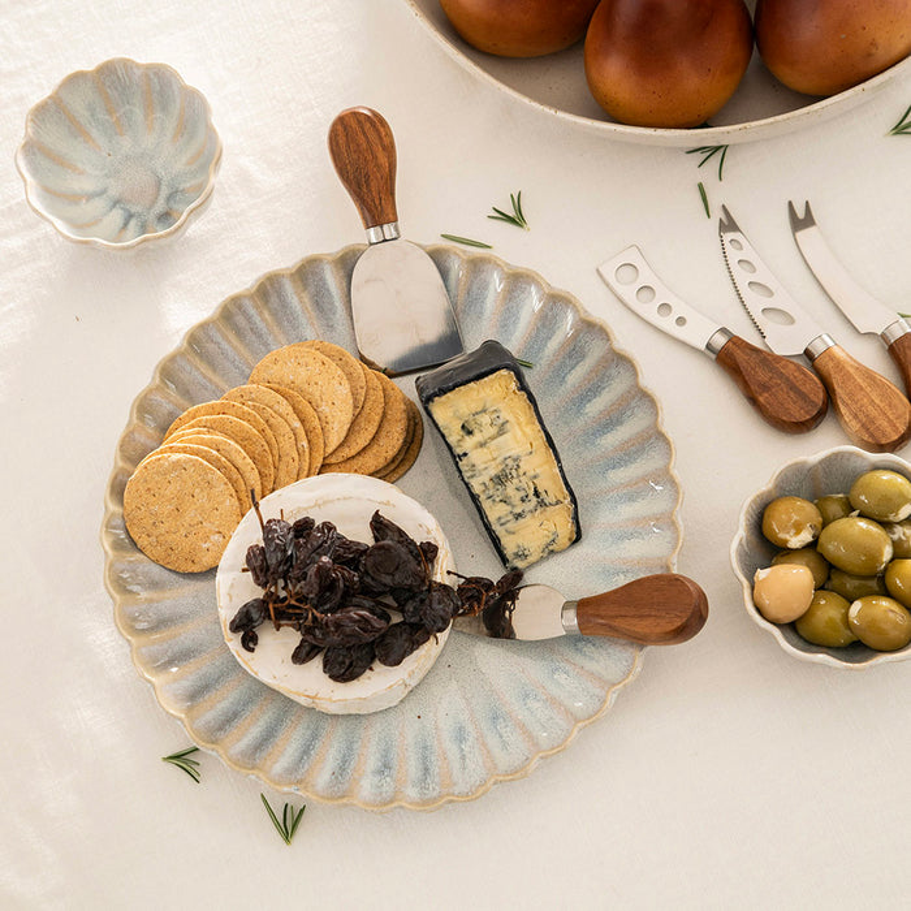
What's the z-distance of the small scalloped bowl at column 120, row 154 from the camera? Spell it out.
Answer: Seventy-six centimetres
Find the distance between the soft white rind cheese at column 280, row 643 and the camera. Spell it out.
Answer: Sixty-six centimetres
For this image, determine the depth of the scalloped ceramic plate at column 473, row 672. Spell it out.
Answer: Sixty-eight centimetres
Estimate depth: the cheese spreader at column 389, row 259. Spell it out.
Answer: Seventy-one centimetres
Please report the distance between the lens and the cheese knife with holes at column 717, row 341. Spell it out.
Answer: Seventy-one centimetres
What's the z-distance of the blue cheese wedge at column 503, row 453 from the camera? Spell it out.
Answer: Sixty-eight centimetres
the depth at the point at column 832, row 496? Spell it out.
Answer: Sixty-seven centimetres
